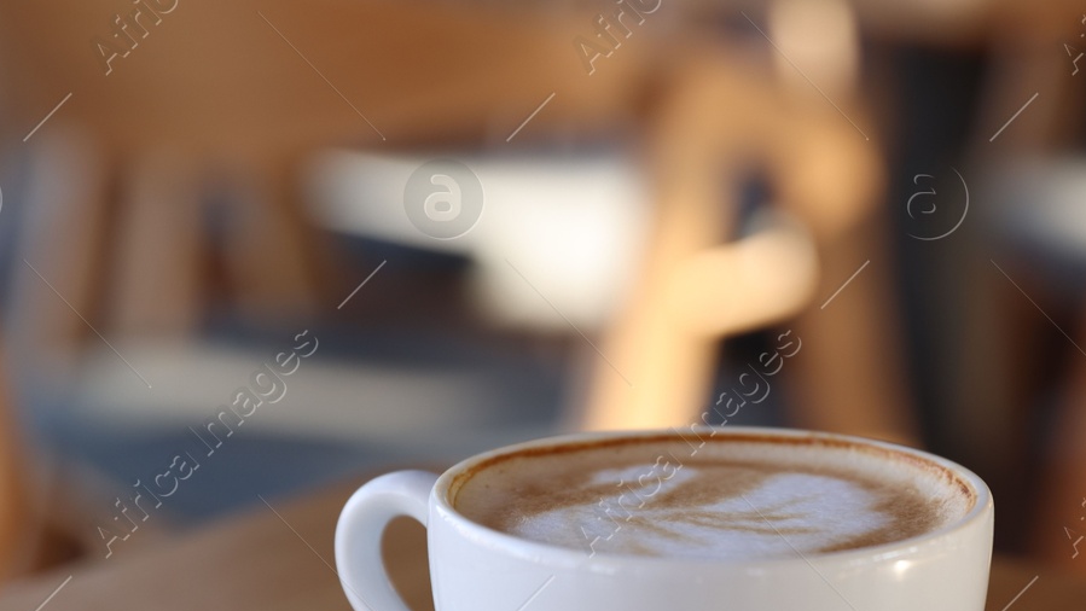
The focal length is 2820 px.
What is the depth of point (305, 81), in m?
1.336
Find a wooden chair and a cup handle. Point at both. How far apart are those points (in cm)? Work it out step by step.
Wooden chair: at (420, 91), depth ≈ 142.0 cm
Cup handle: at (372, 559), depth ≈ 53.4 cm
Difference across the image ≈ 21.2 cm
Depth difference = 142.0 - 53.4 = 88.6 cm
Total distance = sqrt(difference across the image^2 + depth difference^2) = sqrt(21.2^2 + 88.6^2) = 91.1 cm
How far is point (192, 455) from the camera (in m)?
1.134
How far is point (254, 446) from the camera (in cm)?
116.2
